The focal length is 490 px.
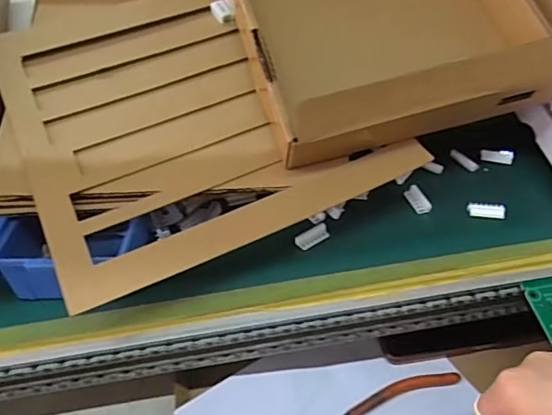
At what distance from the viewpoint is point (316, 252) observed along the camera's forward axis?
0.392 metres

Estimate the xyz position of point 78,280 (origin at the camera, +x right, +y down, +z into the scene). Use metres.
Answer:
(-0.125, 0.046, 0.310)

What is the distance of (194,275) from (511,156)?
30.5 cm

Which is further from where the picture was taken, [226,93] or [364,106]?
[226,93]

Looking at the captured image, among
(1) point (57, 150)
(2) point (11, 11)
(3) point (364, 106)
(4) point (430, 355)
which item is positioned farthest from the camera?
(2) point (11, 11)

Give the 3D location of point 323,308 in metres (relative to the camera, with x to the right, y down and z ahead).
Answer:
(0.035, 0.075, 0.360)

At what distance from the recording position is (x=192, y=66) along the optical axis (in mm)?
430

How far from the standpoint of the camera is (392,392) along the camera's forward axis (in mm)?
416

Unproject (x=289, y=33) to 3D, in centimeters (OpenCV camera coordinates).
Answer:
(1.2, -15.8, 44.1)

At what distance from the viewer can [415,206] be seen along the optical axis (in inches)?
16.33

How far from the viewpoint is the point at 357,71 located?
0.432 metres

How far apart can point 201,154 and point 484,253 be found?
232 millimetres

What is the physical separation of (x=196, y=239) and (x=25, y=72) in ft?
0.726

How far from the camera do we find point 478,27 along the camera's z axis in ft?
1.386

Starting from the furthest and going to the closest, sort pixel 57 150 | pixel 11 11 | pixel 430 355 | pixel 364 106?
pixel 11 11, pixel 430 355, pixel 57 150, pixel 364 106

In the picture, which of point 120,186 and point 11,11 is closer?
point 120,186

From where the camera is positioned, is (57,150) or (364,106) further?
(57,150)

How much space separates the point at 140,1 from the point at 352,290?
0.342 m

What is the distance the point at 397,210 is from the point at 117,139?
0.777ft

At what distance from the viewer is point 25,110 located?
0.389m

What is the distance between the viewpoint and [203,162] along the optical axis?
1.215ft

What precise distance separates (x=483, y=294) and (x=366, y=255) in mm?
92

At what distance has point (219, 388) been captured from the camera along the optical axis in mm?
412
